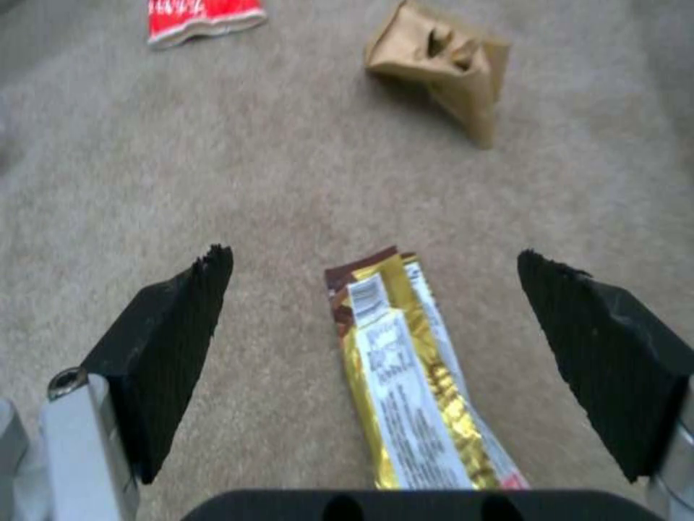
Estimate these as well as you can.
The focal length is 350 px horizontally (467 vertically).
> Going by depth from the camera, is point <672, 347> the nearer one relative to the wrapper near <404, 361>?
yes
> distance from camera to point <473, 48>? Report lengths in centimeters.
33.9 centimeters or so.
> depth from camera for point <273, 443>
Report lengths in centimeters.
Somewhere near 22.0 centimeters.
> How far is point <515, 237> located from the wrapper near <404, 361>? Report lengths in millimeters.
It comes to 152 millimeters.
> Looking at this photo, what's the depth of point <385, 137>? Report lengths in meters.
Close to 0.379 meters.
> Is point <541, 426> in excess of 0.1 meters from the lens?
yes
